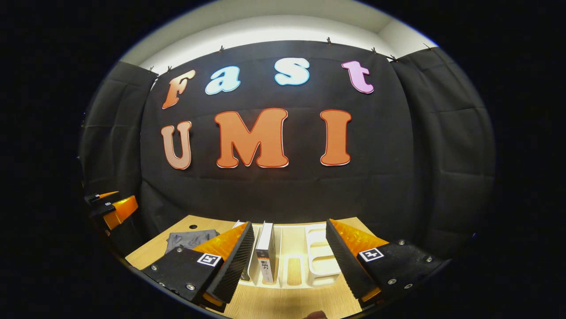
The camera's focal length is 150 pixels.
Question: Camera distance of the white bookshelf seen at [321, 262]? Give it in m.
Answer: 0.276

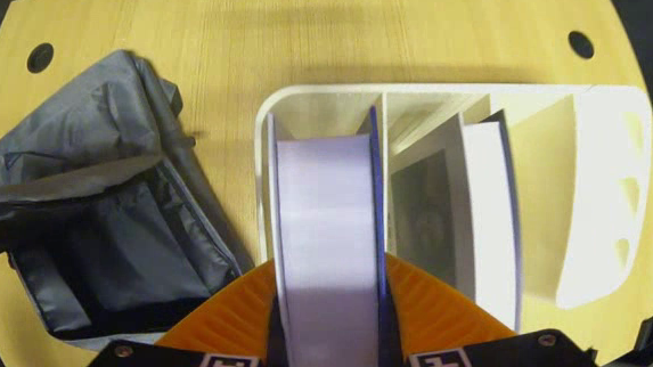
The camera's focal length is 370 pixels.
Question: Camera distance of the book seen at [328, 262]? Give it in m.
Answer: 0.120

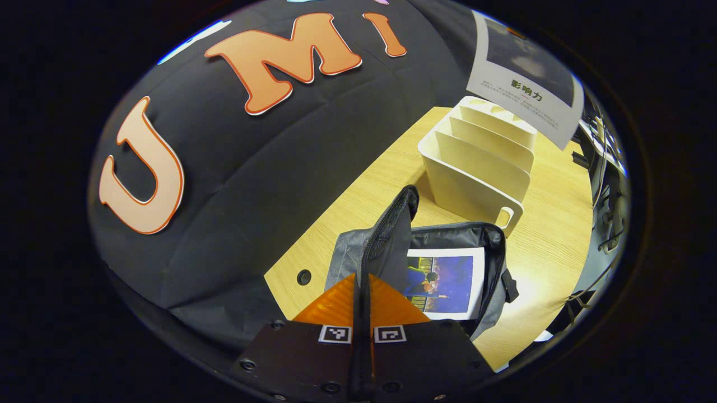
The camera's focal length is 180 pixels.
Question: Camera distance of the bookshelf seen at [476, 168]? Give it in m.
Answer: 0.336

